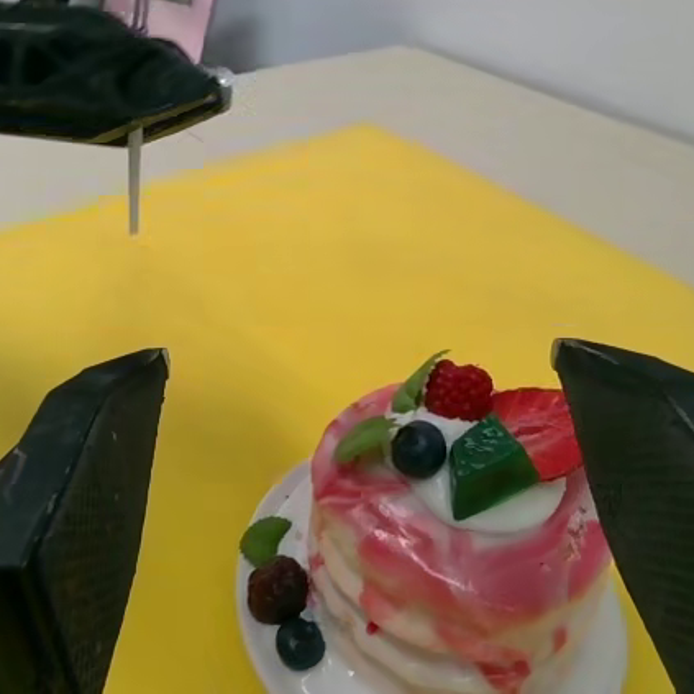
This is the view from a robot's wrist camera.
Would the raspberry be on the left or right hand side of a person facing the camera head-on?
left
If a horizontal line sweeps up the photo from its bottom edge, which would it touch first, the strawberry at <535, 415> or the cake?
the cake
After the wrist spins the camera 180 degrees about its viewing axis, where does the raspberry appear, right or left?
left
If the photo were rotated 90 degrees clockwise, which would be further left: the cake or the strawberry at <535, 415>?
the cake
